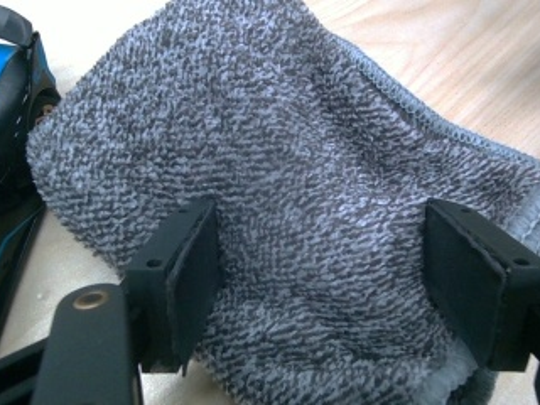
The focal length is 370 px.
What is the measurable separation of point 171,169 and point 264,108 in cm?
2.8

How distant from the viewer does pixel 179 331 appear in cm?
6.5

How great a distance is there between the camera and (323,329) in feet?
0.261

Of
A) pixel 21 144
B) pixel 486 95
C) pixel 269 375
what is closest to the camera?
pixel 269 375

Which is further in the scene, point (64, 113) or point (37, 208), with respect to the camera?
point (37, 208)

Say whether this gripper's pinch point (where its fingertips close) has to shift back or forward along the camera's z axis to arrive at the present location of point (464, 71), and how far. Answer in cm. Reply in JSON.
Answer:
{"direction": "forward", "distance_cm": 4.3}

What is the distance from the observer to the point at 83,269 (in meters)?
0.113

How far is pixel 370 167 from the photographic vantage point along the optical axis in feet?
0.320

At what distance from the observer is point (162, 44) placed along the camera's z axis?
0.095 metres

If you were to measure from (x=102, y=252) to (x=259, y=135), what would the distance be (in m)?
0.046

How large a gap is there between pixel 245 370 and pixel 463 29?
17.8cm

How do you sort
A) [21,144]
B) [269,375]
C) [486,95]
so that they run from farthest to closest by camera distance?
[486,95], [21,144], [269,375]

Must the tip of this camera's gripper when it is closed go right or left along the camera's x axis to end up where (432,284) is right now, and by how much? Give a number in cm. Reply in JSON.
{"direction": "right", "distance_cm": 2.3}

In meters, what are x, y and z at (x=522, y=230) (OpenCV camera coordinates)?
(0.060, 0.007, 0.084)

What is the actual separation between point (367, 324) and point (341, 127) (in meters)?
0.052

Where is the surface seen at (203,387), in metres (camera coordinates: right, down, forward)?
(-0.017, 0.047, 0.093)

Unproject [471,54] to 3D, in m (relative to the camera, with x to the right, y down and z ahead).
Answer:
(0.092, -0.067, 0.161)

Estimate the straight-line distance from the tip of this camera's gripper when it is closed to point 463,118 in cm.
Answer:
8.3

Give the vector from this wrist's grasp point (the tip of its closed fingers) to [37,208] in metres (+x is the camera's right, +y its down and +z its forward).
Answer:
(-0.087, -0.006, 0.003)

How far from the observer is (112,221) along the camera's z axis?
0.084 meters

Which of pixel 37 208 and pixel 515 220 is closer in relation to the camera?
pixel 515 220

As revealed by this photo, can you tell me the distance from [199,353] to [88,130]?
5.8cm

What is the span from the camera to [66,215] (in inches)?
3.38

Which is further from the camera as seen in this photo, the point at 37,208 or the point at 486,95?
the point at 486,95

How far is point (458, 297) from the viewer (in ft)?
0.240

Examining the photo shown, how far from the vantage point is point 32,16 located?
0.157 m

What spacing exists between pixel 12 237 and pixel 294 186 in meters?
0.082
